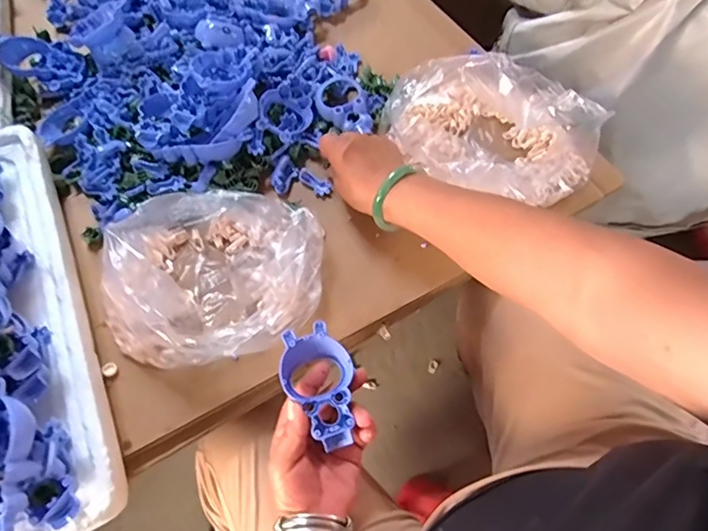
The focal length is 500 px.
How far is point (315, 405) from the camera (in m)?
0.41
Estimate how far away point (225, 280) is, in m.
0.45
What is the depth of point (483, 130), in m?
0.48
